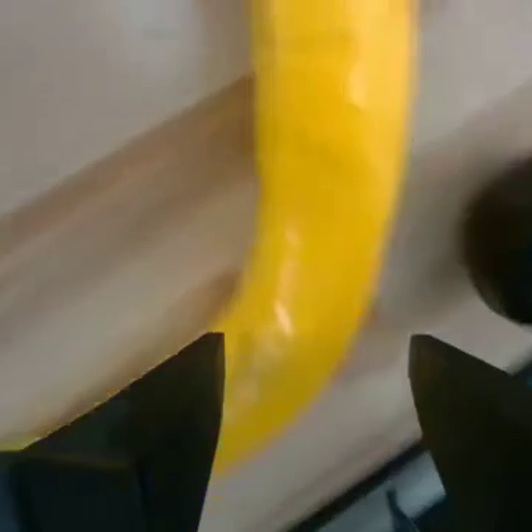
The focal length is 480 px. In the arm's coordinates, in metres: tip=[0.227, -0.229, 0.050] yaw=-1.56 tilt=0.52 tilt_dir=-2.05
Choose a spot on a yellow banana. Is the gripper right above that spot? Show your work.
Yellow banana: pixel (324, 207)
Where the gripper would land: (304, 336)
Offset right in the picture ≈ 0.005 m
Offset up in the picture ≈ 0.031 m
Picture right, in the arm's axes = (cos(yaw), sin(yaw)) = (cos(-1.56), sin(-1.56)) = (0.011, -1.000)
Picture up, in the arm's axes = (-sin(yaw), cos(yaw)) = (1.000, 0.011)
Move = offset right · picture right + offset up · picture up = 0.005 · (0.011, -1.000) + 0.031 · (1.000, 0.011) = (0.031, -0.005) m
Target = tip + move = (0.227, -0.229) + (0.031, -0.005) = (0.258, -0.234) m
Distance to move = √(0.031² + (-0.005)²) = 0.031 m
Lined up (within 0.02 m)? 0.031 ≥ 0.02, so no
